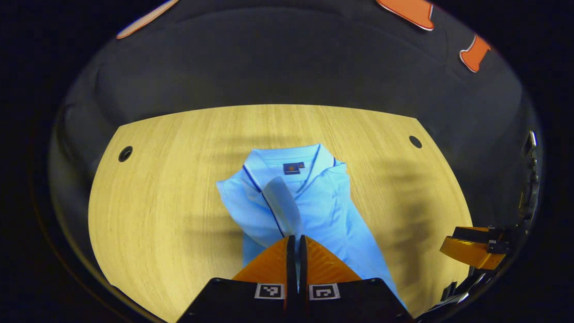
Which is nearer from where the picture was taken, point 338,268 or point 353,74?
point 338,268

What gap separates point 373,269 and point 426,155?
431 millimetres

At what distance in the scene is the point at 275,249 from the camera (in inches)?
4.51

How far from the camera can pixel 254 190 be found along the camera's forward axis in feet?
0.855

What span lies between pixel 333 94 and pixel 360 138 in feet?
0.516

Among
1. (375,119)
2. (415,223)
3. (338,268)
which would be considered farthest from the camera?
(375,119)

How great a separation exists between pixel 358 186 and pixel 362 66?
0.335 m

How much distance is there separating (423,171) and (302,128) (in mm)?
363

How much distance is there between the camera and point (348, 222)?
0.784 feet

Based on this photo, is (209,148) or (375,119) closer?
(209,148)

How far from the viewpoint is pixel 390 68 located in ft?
1.031

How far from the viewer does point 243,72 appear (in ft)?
1.040

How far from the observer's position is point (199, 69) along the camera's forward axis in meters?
0.283

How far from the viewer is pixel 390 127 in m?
0.443

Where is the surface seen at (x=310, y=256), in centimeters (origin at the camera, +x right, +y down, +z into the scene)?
(1.7, 7.9, 10.2)

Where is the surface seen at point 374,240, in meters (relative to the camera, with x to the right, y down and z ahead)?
(0.145, 0.151, 0.218)

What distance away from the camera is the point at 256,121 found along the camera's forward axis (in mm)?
402

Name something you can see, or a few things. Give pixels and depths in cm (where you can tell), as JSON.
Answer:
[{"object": "sleeve", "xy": [283, 207]}, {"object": "wooden table", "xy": [174, 196], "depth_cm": 25.7}, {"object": "light blue shirt", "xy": [323, 212], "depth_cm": 24.7}]
